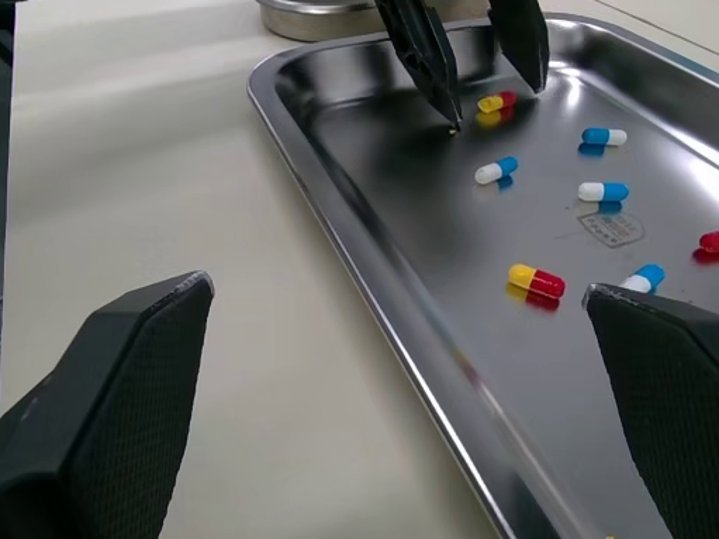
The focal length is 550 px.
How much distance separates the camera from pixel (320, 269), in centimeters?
19 cm, roughly.
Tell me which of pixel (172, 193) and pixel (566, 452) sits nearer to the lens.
Closer: pixel (566, 452)
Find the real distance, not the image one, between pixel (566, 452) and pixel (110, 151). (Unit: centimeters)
About 22 cm.
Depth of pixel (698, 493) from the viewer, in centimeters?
I'd estimate 7 cm.
